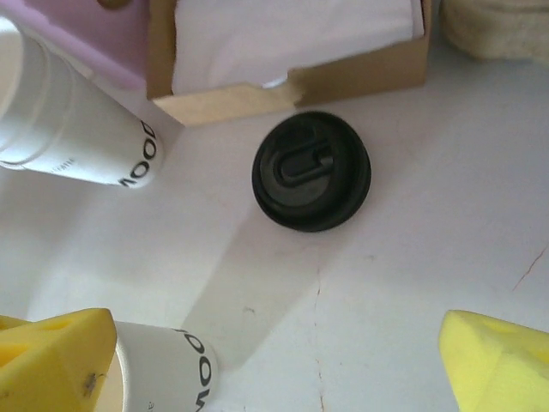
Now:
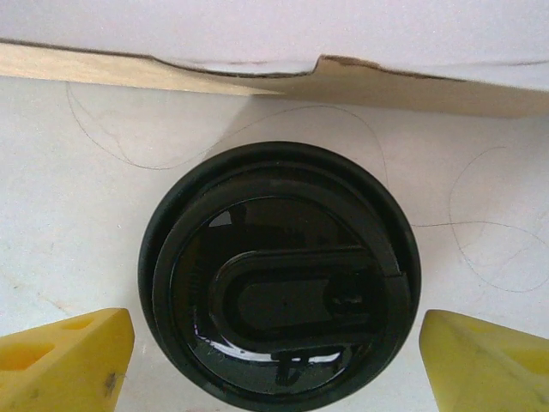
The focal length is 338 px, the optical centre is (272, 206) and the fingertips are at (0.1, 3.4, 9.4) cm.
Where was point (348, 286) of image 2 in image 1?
[321, 150]
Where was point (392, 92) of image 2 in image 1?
[333, 81]
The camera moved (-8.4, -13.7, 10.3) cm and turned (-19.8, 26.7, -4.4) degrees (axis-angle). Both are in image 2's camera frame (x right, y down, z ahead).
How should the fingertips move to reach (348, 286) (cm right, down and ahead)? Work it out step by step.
Same point in image 1: (321, 150)
Lens distortion: small
With the camera's turn undone = (321, 150) rotated by (19.8, -26.7, 4.4) degrees = (164, 7)
Shift in y = 7 - 286 = -279 px
Pixels from centre = 7 - 206 = -199 px
Depth = (focal length * move down - pixels from centre * move ahead) / shift = (338 * (-13.7) - (-199) * 10.3) / (-279) = (-4630.6 - (-2049.7)) / (-279) = -2580.9 / (-279) = 9.3 cm
Right of the camera = (x - centre x) * depth / focal length = (348 - 272) * 9.3 / 338 = 2.1 cm
Down from the camera = (y - centre y) * depth / focal length = (286 - 206) * 9.3 / 338 = 2.2 cm
From the fingertips = (right, down, depth) - fingertips = (2.1, 2.2, 9.3) - (0.1, 3.4, 9.4) = (2.0, -1.2, -0.1) cm
Between the fingers? maybe
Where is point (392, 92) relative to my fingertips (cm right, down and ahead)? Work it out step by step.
Same point in image 1: (333, 81)
Lens distortion: small
With the camera's turn undone = (333, 81) rotated by (19.8, -26.7, 4.4) degrees = (184, -85)
Shift in x = 184 - 392 = -208 px
Pixels from centre = 184 - 272 = -88 px
Depth = (focal length * move right - pixels from centre * move ahead) / shift = (338 * (-8.4) - (-88) * 10.3) / (-208) = (-2839.2 - (-906.4)) / (-208) = -1932.8 / (-208) = 9.3 cm
Right of the camera = (x - centre x) * depth / focal length = (392 - 272) * 9.3 / 338 = 3.3 cm
Down from the camera = (y - centre y) * depth / focal length = (92 - 206) * 9.3 / 338 = -3.1 cm
From the fingertips = (right, down, depth) - fingertips = (3.3, -3.1, 9.3) - (0.1, 3.4, 9.4) = (3.2, -6.5, -0.1) cm
Between the fingers? no
